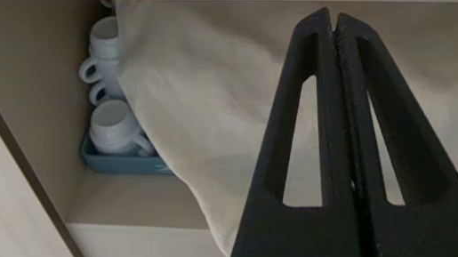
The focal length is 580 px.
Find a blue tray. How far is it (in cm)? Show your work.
Pixel: (123, 165)
Edges: (80, 149), (162, 174)
Apparent size = √((162 − 80)² + (174 − 149)²) = 86 px
Physical size ≈ 12.5 cm
Depth = focal length × physical size ÷ apparent size = 580 × 12.5 ÷ 86 = 84.3 cm
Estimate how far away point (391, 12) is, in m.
0.745
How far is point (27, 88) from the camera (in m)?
0.697
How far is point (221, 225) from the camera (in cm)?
76.3
